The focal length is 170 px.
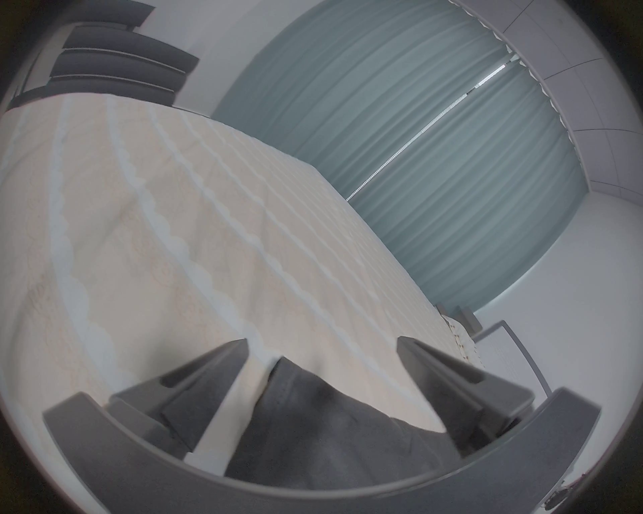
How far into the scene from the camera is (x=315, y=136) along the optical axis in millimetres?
1185

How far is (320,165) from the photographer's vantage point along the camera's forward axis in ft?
4.136

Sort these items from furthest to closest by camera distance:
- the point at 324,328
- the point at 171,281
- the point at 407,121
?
the point at 407,121, the point at 324,328, the point at 171,281

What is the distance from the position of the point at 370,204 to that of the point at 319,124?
29.41 inches

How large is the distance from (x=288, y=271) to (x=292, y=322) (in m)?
0.061

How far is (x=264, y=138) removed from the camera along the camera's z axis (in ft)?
4.201

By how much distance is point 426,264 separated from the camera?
1363 mm

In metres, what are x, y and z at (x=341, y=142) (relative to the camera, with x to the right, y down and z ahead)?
(0.159, -0.867, 1.164)

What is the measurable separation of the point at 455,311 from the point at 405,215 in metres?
1.185

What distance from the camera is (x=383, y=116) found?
102.2 centimetres

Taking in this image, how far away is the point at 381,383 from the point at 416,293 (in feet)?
2.531

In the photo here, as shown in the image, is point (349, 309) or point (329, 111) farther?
point (329, 111)

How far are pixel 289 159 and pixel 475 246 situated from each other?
158.9cm

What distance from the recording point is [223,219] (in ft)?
0.542

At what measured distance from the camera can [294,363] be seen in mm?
115

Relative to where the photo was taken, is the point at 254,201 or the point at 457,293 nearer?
the point at 254,201

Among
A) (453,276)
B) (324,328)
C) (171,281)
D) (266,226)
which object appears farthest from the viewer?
(453,276)

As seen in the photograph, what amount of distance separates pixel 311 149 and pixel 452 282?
5.576 ft

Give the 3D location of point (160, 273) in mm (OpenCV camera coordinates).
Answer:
(-104, 11, 88)

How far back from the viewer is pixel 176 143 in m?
0.173

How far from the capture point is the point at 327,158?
1.232m

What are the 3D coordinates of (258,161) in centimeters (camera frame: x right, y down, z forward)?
(-14.5, -22.5, 36.5)

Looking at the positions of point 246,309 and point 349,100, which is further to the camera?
point 349,100
